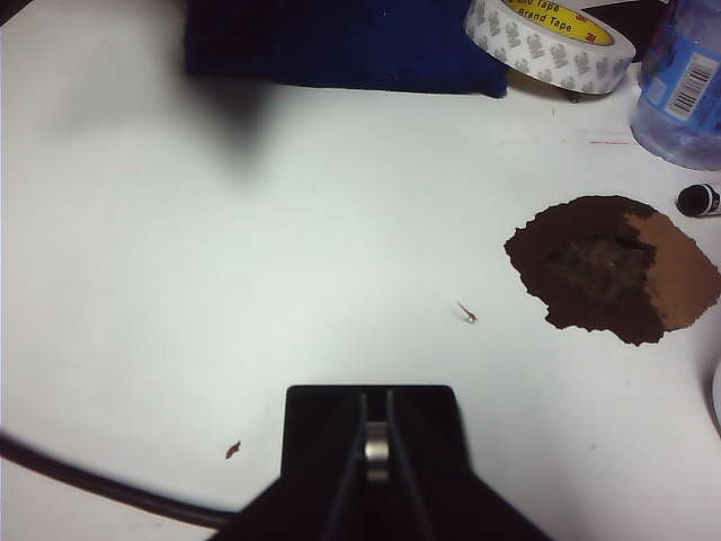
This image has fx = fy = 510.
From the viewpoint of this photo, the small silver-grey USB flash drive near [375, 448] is 0.093m away.
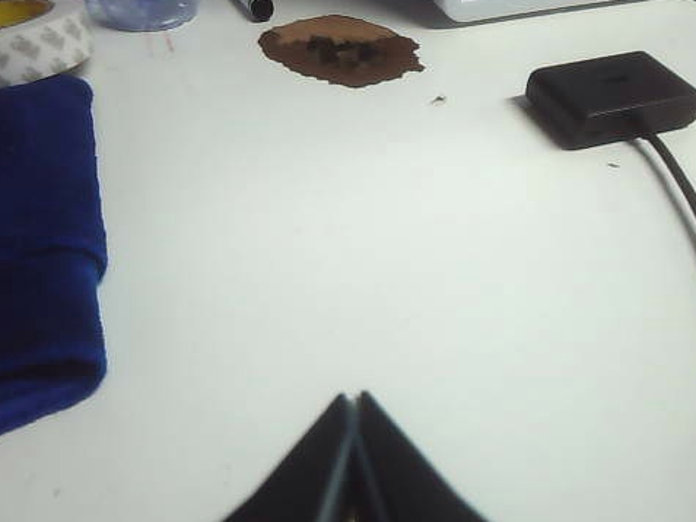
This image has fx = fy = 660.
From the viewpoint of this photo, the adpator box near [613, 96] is 0.323m away.
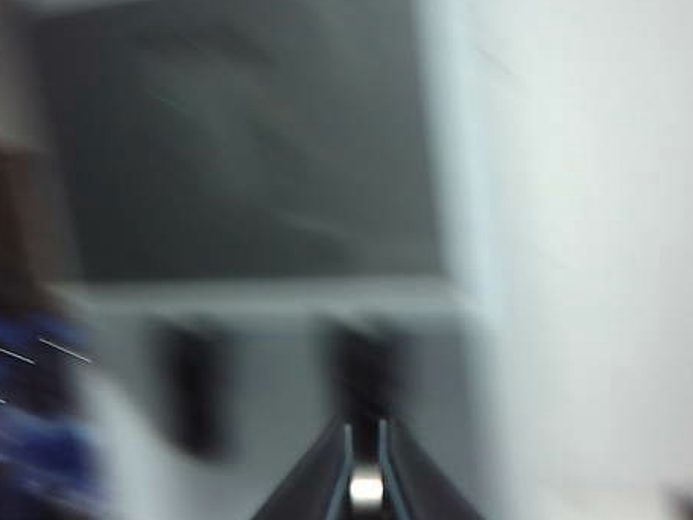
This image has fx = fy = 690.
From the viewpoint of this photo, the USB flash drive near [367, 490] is 0.095m away.
